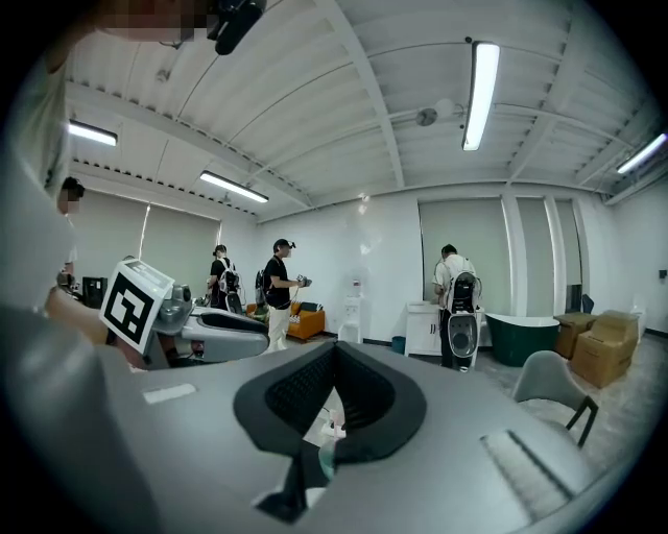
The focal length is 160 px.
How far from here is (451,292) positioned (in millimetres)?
1361

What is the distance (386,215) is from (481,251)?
170.0cm

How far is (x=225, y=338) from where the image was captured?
12.7 centimetres

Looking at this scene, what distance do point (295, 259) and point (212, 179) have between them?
2.20 meters

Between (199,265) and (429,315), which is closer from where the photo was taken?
(429,315)

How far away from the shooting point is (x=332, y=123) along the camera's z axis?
4.505 feet

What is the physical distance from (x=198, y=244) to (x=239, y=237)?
1052mm

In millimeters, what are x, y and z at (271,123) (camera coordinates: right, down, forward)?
(-709, -1558, 1310)

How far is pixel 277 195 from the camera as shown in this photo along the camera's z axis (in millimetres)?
3030

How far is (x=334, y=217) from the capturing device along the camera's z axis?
3084 mm

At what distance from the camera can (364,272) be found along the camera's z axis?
2.72m

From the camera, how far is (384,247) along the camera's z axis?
2.60m

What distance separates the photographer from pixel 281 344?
178.3 centimetres

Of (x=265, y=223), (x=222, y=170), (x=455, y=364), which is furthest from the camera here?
(x=265, y=223)

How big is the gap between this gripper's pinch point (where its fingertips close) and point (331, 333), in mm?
3084

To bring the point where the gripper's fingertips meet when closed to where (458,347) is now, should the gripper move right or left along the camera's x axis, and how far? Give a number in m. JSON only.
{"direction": "right", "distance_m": 1.295}

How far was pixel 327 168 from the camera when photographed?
2.21 meters

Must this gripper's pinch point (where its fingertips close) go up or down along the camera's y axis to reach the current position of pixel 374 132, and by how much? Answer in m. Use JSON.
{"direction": "up", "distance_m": 1.589}

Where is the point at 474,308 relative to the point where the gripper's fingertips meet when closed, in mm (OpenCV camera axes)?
(1443, 396, 1196)

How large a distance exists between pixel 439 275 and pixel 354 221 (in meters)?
1.84

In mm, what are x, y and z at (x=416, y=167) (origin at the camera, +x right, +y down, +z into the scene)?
(1230, -1498, 2030)

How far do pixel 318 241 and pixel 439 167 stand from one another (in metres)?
2.54

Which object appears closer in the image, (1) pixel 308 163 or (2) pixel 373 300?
(1) pixel 308 163

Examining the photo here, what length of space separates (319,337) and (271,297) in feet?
5.14

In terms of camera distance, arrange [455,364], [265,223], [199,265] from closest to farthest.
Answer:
[455,364], [199,265], [265,223]

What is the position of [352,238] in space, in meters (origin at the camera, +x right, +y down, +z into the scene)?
(0.293, -0.499, 2.881)

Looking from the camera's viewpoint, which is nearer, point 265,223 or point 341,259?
point 341,259
